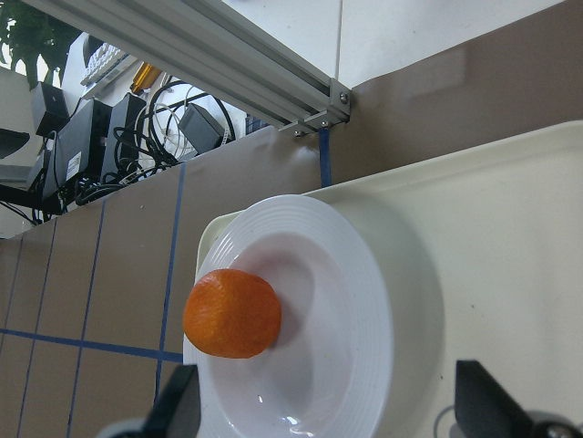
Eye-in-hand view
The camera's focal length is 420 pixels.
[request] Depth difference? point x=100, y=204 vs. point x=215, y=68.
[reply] 41.7 cm
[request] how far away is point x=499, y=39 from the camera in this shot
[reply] 27.8 cm
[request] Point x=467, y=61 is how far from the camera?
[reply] 29.1 cm
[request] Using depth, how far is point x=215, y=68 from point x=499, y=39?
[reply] 19.1 cm
